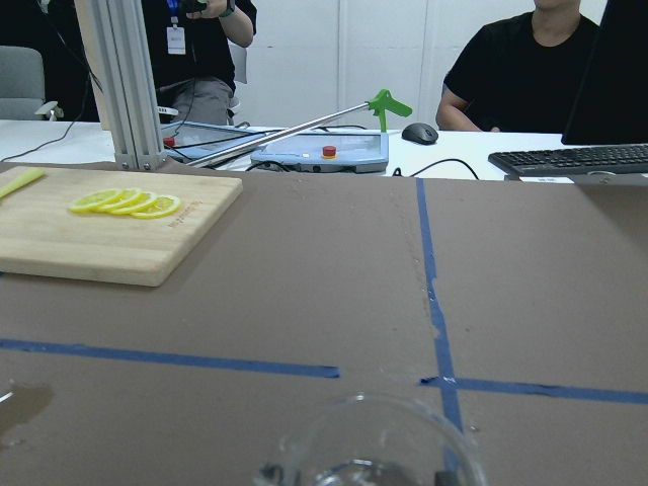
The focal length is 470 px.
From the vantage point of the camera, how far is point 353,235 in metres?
0.503

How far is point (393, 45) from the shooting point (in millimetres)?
2354

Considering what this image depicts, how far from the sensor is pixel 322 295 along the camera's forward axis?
1.314ft

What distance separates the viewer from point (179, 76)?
5.176ft

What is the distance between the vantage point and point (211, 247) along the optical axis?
0.477 meters

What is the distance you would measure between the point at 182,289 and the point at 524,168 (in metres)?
0.788

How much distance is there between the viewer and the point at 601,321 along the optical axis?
0.368 metres

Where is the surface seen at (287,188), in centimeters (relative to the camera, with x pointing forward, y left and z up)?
(62.5, 5.1, 7.0)

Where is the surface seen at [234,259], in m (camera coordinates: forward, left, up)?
(0.456, 0.088, -0.018)

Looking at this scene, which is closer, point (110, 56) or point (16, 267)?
point (16, 267)

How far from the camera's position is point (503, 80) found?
1.455 meters

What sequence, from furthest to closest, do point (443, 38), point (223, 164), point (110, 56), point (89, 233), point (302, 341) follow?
point (443, 38), point (223, 164), point (110, 56), point (89, 233), point (302, 341)

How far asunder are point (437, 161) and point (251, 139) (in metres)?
0.434

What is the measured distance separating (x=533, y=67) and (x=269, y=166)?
918 mm

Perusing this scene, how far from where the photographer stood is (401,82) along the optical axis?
2431 millimetres

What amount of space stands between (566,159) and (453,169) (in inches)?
9.66

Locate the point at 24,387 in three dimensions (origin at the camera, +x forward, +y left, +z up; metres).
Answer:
(0.306, 0.197, -0.096)

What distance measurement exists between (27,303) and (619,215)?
61.9 cm

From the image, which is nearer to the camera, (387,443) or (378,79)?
(387,443)

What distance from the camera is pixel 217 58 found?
162.7 cm

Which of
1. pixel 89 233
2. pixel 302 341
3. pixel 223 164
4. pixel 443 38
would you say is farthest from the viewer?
pixel 443 38

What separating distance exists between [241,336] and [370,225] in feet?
0.735

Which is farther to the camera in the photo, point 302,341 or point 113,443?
point 302,341
